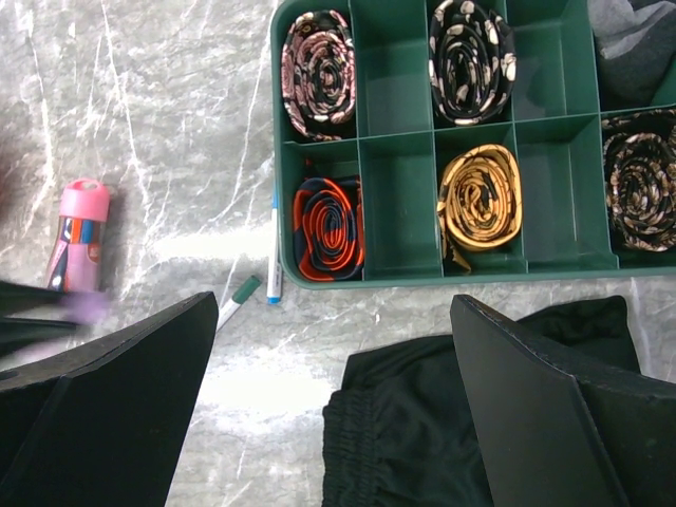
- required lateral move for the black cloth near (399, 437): right
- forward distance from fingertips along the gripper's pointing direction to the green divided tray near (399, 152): 228 mm
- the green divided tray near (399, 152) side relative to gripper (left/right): right
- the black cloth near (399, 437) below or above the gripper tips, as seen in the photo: below
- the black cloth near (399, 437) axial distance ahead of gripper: 21 mm
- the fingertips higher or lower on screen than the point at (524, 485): higher
